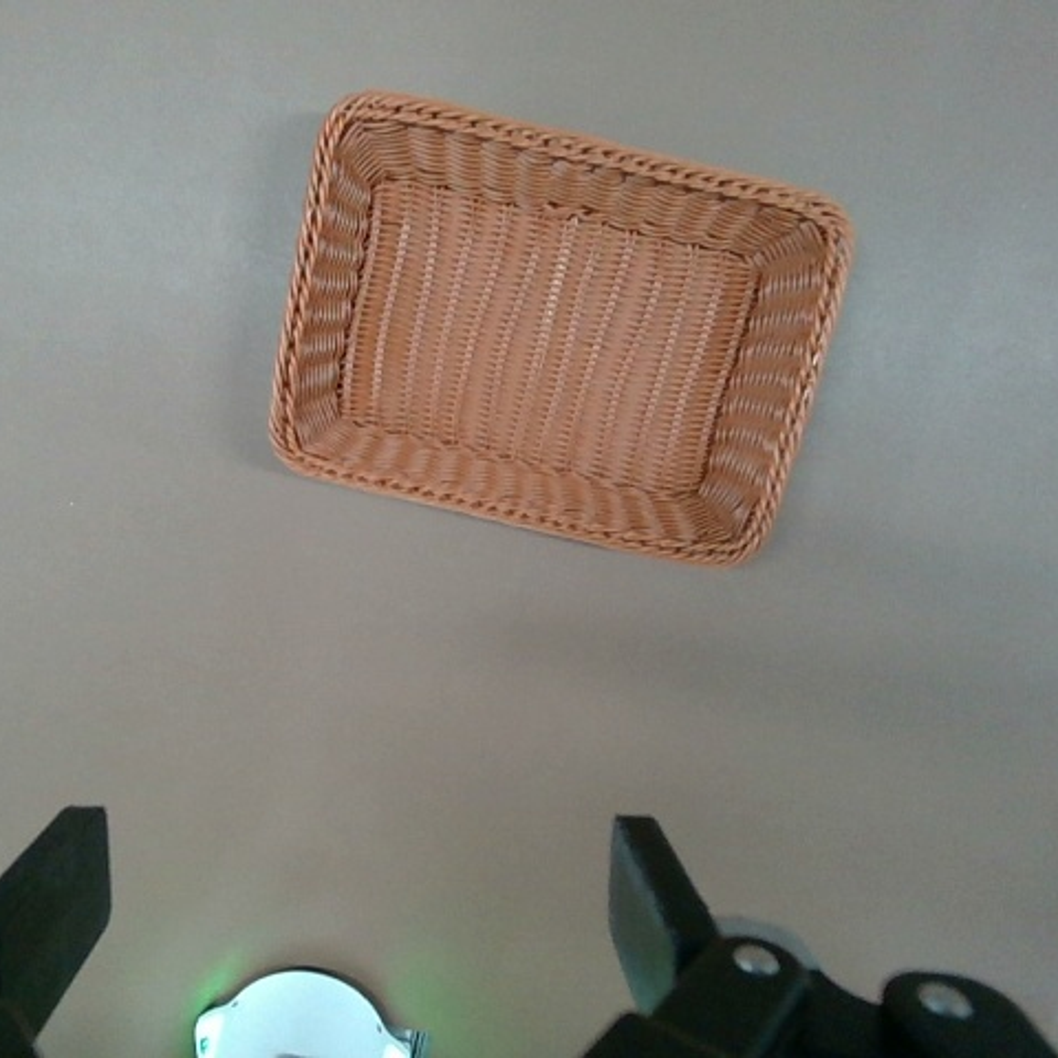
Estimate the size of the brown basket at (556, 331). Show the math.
True span ≈ 34.1 cm
Opposite edges: (296, 270), (811, 392)
Apparent span = √((811 - 296)² + (392 - 270)²) = 529 px
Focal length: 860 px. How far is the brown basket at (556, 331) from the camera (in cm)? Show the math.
Depth = focal length · true span / apparent span = 860 · 34.1 / 529 = 55.4 cm
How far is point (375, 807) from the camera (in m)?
0.697
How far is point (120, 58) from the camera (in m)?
0.584
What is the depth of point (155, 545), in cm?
65.7
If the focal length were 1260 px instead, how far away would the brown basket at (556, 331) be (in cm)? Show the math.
Depth = focal length · true span / apparent span = 1260 · 34.1 / 529 = 81.2 cm
